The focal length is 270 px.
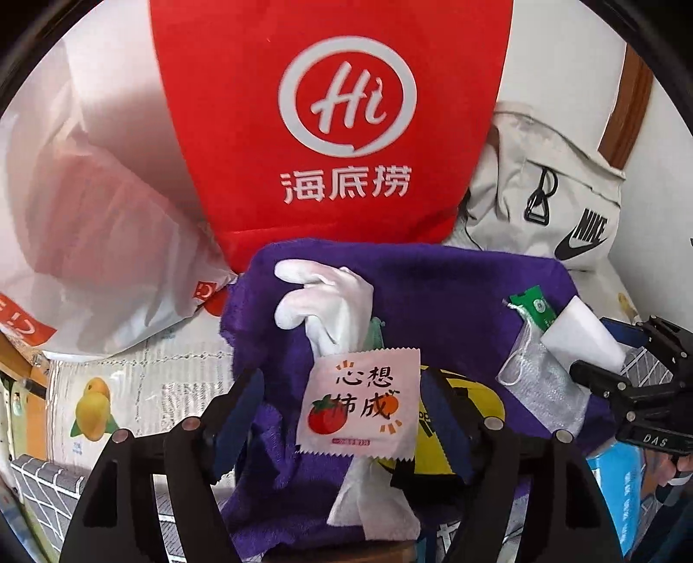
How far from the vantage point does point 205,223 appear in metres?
0.215

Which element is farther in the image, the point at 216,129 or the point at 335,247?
the point at 335,247

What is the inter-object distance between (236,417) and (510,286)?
0.273 m

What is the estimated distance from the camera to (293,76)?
10.9 cm

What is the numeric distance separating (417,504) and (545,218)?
285mm

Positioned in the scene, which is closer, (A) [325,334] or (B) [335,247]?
(A) [325,334]

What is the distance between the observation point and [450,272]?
23.5 centimetres

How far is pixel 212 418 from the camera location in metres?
0.072

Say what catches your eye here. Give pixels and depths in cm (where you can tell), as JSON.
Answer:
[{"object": "red paper bag", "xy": [338, 121], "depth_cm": 13.9}, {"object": "crumpled white tissue", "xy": [373, 503], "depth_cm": 11.2}, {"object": "pink sachet", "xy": [360, 401], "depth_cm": 12.5}, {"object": "white glove", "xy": [329, 299], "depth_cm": 16.6}, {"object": "white plastic bag", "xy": [95, 208]}]

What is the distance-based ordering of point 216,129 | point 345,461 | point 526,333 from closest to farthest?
point 216,129
point 345,461
point 526,333

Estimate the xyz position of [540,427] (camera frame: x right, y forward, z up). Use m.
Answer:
(0.171, 0.162, -0.109)

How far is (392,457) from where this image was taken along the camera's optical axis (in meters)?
0.101

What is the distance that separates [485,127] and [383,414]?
20.9 centimetres

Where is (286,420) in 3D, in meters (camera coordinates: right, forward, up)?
(-0.036, 0.158, -0.078)

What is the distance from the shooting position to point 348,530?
0.354ft

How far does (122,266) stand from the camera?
0.441ft

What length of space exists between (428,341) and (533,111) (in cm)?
25.7

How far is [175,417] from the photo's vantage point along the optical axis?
0.545ft
